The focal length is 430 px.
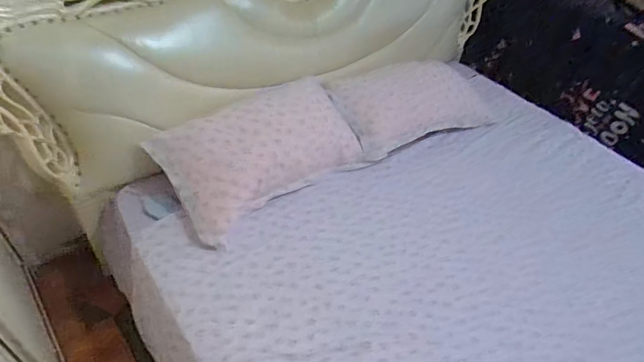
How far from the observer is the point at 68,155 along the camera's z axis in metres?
1.342

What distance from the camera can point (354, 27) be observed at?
1.822 metres

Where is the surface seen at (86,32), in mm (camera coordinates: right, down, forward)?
(-694, -437, 1273)

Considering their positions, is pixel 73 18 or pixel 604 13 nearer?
pixel 73 18

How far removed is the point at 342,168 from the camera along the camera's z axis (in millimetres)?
1556

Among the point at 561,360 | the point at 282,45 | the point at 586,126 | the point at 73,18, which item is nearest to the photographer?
the point at 561,360

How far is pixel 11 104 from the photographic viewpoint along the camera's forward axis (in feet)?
3.705

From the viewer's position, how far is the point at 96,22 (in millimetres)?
1276

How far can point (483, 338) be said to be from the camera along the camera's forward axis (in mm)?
1156

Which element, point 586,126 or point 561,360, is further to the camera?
point 586,126

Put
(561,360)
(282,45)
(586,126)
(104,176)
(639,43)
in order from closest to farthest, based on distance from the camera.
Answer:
(561,360) < (104,176) < (282,45) < (639,43) < (586,126)

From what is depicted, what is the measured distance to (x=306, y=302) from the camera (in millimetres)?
1176

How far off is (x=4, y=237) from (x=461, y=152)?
176.7cm

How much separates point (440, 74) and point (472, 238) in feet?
2.380

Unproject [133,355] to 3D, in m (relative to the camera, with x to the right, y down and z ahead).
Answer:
(-0.655, 0.605, 1.497)

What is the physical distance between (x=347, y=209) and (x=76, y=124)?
2.921ft

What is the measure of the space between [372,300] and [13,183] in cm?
122.7

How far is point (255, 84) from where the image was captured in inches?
65.98

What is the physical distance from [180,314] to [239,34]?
3.213ft

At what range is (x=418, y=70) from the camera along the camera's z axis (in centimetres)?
179.3

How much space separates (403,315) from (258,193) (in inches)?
21.64

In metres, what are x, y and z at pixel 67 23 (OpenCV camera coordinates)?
(-0.725, -0.449, 1.232)
